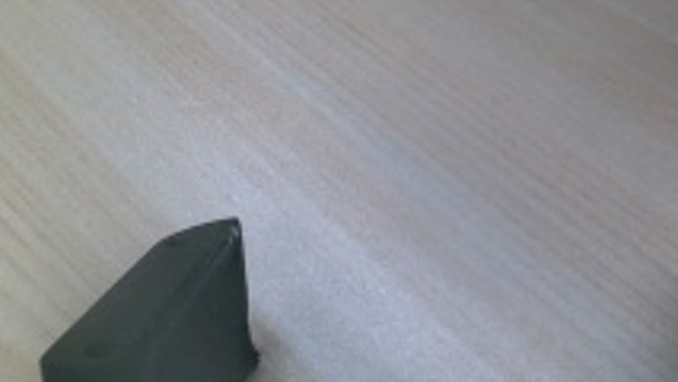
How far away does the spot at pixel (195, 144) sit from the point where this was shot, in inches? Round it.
5 in
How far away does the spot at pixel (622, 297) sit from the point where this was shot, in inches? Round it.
4 in
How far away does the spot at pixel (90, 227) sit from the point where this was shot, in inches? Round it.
5 in
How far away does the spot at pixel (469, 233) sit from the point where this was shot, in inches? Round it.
4 in
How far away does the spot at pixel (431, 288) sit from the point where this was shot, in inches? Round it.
4 in
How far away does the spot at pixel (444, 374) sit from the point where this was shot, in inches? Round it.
4 in
